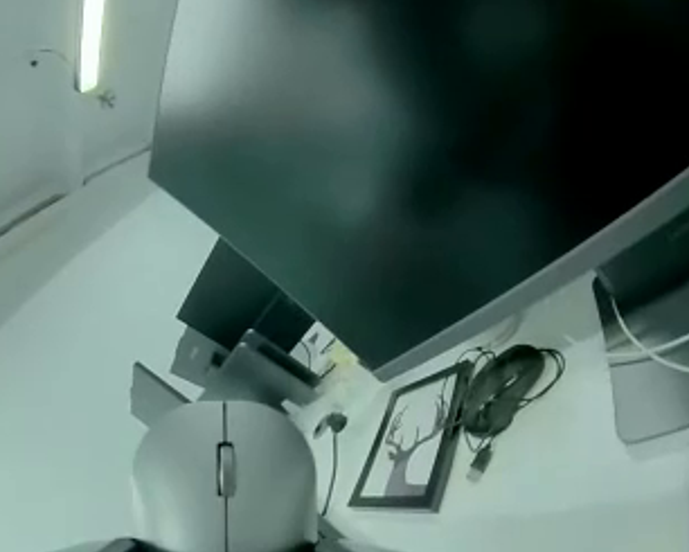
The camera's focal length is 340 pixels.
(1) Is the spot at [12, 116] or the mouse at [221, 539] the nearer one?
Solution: The mouse at [221, 539] is the nearer one.
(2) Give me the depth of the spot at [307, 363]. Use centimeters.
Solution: It's 109.3 cm away.
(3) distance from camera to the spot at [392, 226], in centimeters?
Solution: It's about 24.2 cm away.
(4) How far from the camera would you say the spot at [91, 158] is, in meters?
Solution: Close to 2.893 m.
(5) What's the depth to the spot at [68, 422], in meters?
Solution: Approximately 1.423 m.
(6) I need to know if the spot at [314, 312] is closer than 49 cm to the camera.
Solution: Yes.
